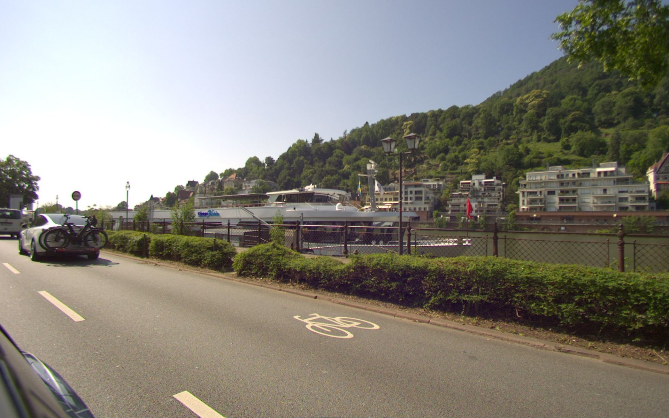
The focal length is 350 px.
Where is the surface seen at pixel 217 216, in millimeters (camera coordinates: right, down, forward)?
(-10892, 857, 33739)

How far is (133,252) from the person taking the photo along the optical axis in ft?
47.4

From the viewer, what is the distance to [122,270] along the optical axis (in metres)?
10.3

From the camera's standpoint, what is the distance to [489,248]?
9.08 metres

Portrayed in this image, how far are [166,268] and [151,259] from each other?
2021mm

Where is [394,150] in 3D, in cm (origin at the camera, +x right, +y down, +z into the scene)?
(200, -170, 1060)

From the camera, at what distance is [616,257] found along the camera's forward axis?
747 cm

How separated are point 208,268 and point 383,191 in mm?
20003

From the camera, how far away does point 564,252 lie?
7.89m

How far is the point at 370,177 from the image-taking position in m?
28.0

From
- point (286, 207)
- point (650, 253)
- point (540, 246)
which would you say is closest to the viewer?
point (650, 253)

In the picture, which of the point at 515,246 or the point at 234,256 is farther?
the point at 234,256

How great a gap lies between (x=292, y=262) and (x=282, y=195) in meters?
24.2

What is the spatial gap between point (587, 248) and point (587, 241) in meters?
0.15

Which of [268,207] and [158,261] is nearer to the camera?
[158,261]

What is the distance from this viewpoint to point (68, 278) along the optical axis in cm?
850

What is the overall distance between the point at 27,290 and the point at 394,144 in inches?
372

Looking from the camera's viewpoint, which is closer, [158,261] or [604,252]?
[604,252]

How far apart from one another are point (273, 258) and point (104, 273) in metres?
5.02

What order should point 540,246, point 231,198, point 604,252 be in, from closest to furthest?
1. point 604,252
2. point 540,246
3. point 231,198

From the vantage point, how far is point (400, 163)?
10.3 meters

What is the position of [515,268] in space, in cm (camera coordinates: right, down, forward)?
(270, 85, 502)

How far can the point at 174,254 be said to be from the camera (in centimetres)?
1179
